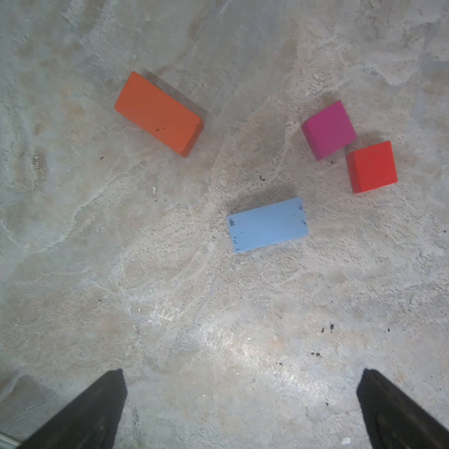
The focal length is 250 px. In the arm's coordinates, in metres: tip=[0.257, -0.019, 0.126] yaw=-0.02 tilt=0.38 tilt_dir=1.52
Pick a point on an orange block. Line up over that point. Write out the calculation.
Orange block: at (143, 103)
Going straight down, the gripper lands at: (238, 289)
Offset right in the image ≈ -0.070 m
Offset up in the image ≈ 0.138 m
Image right, in the arm's axes = (cos(yaw), sin(yaw)) = (cos(-0.02), sin(-0.02)) = (1.000, -0.020)
Image up, in the arm's axes = (-sin(yaw), cos(yaw)) = (0.020, 1.000)
Move = offset right × image right + offset up × image up = -0.070 × (1.000, -0.020) + 0.138 × (0.020, 1.000) = (-0.067, 0.139) m
Target = tip + move = (0.257, -0.019) + (-0.067, 0.139) = (0.190, 0.120) m
Length of the move = √((-0.067)² + 0.139²) = 0.154 m
Lined up to begin with (within 0.02 m)? 0.154 ≥ 0.02, so no
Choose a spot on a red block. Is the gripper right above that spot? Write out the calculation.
Red block: at (370, 162)
Going straight down, the gripper lands at: (238, 289)
Offset right in the image ≈ 0.101 m
Offset up in the image ≈ 0.096 m
Image right, in the arm's axes = (cos(yaw), sin(yaw)) = (cos(-0.02), sin(-0.02)) = (1.000, -0.020)
Image up, in the arm's axes = (-sin(yaw), cos(yaw)) = (0.020, 1.000)
Move = offset right × image right + offset up × image up = 0.101 × (1.000, -0.020) + 0.096 × (0.020, 1.000) = (0.103, 0.094) m
Target = tip + move = (0.257, -0.019) + (0.103, 0.094) = (0.360, 0.075) m
Length of the move = √(0.103² + 0.094²) = 0.139 m
Lined up (within 0.02 m)? 0.139 ≥ 0.02, so no
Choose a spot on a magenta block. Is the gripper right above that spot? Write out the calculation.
Magenta block: at (327, 130)
Going straight down, the gripper lands at: (238, 289)
Offset right in the image ≈ 0.068 m
Offset up in the image ≈ 0.119 m
Image right, in the arm's axes = (cos(yaw), sin(yaw)) = (cos(-0.02), sin(-0.02)) = (1.000, -0.020)
Image up, in the arm's axes = (-sin(yaw), cos(yaw)) = (0.020, 1.000)
Move = offset right × image right + offset up × image up = 0.068 × (1.000, -0.020) + 0.119 × (0.020, 1.000) = (0.070, 0.118) m
Target = tip + move = (0.257, -0.019) + (0.070, 0.118) = (0.327, 0.099) m
Length of the move = √(0.070² + 0.118²) = 0.137 m
Lined up (within 0.02 m)? 0.137 ≥ 0.02, so no
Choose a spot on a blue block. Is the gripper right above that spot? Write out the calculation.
Blue block: at (272, 223)
Going straight down, the gripper lands at: (238, 289)
Offset right in the image ≈ 0.027 m
Offset up in the image ≈ 0.054 m
Image right, in the arm's axes = (cos(yaw), sin(yaw)) = (cos(-0.02), sin(-0.02)) = (1.000, -0.020)
Image up, in the arm's axes = (-sin(yaw), cos(yaw)) = (0.020, 1.000)
Move = offset right × image right + offset up × image up = 0.027 × (1.000, -0.020) + 0.054 × (0.020, 1.000) = (0.028, 0.053) m
Target = tip + move = (0.257, -0.019) + (0.028, 0.053) = (0.285, 0.034) m
Length of the move = √(0.028² + 0.053²) = 0.060 m
Lined up (within 0.02 m)? 0.060 ≥ 0.02, so no
